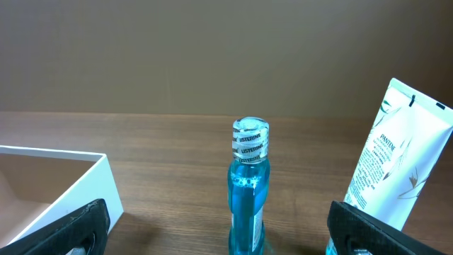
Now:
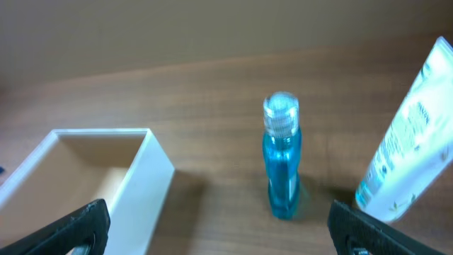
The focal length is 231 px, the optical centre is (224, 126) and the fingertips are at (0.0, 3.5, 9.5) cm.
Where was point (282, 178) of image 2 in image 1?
[246, 212]
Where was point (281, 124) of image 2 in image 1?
[250, 144]
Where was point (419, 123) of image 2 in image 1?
[385, 152]
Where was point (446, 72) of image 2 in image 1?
[402, 103]
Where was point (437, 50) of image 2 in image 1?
[391, 88]
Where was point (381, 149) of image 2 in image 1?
[350, 189]
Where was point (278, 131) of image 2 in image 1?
[246, 153]
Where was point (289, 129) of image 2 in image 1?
[258, 153]
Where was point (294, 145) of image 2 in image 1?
[261, 175]
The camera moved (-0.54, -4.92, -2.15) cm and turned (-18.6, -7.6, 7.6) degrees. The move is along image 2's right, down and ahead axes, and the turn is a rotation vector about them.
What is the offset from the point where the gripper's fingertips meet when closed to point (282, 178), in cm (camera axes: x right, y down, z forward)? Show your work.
Same point in image 1: (246, 212)
Lens distortion: small
Corrected for the turn = (246, 212) rotated by (18.6, 7.6, -7.6) degrees = (281, 129)
Disparity in y = 129 - 178 = -49 px
Pixels from centre = 129 - 126 = 3 px
Depth = (focal length * move down - pixels from centre * move ahead) / disparity = (231 * (-4.92) - 3 * (-2.15)) / (-49) = (-1136.52 - (-6.45)) / (-49) = -1130.07 / (-49) = 23.1 cm
Right of the camera = (x - centre x) * depth / focal length = (282 - 224) * 23.1 / 231 = 5.8 cm
Down from the camera = (y - centre y) * depth / focal length = (178 - 126) * 23.1 / 231 = 5.2 cm
Offset = (right, down, depth) - fingertips = (5.8, 5.2, 23.1) - (0.0, 3.5, 9.5) = (5.8, 1.7, 13.6) cm
Is that point where the fingertips would close? no
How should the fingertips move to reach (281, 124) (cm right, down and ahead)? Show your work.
Same point in image 1: (250, 144)
Lens distortion: small
Corrected for the turn = (250, 144) rotated by (18.6, 7.6, -7.6) degrees = (280, 61)
Disparity in y = 61 - 124 = -63 px
Pixels from centre = 61 - 126 = -65 px
Depth = (focal length * move down - pixels from centre * move ahead) / disparity = (231 * (-4.92) - (-65) * (-2.15)) / (-63) = (-1136.52 - 139.75) / (-63) = -1276.27 / (-63) = 20.3 cm
Right of the camera = (x - centre x) * depth / focal length = (281 - 224) * 20.3 / 231 = 5.0 cm
Down from the camera = (y - centre y) * depth / focal length = (124 - 126) * 20.3 / 231 = -0.2 cm
Offset = (right, down, depth) - fingertips = (5.0, -0.2, 20.3) - (0.0, 3.5, 9.5) = (5.0, -3.7, 10.8) cm
Is that point where the fingertips would close? no
